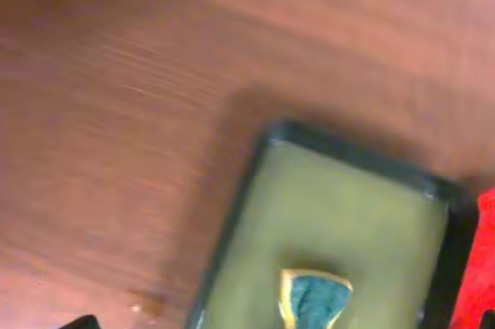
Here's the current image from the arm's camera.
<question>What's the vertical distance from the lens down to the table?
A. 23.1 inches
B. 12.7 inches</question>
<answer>B. 12.7 inches</answer>
